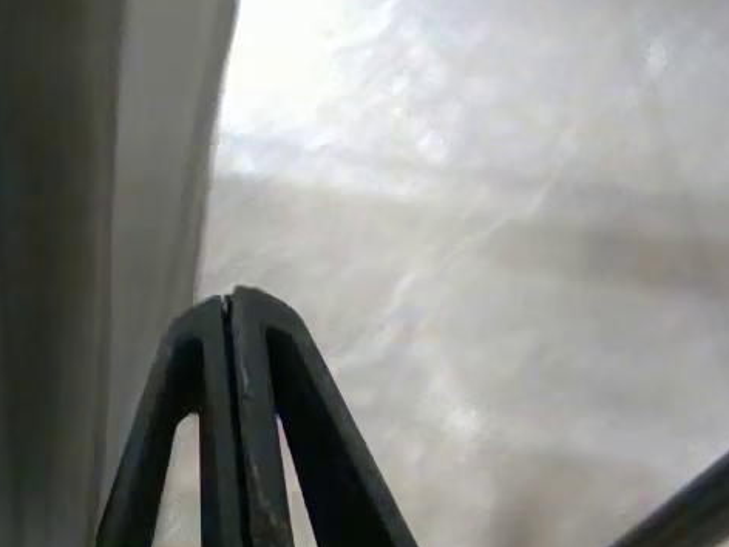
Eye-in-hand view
The actual distance between pixel x=618, y=234 and pixel x=495, y=184 is close to 0.5 feet.
As the crow flies, pixel x=613, y=265 to pixel x=230, y=248 is 1.5 feet.
The range from the camera to pixel x=495, y=184 is 4.5 feet.
Taking depth into account, pixel x=524, y=404 and pixel x=402, y=244 are 0.8 feet apart.
Comparing how far pixel x=535, y=180 and pixel x=524, y=404 are from the camera, the nearer is pixel x=524, y=404.
Measured from the camera, pixel x=230, y=248 is 3.9 feet away.
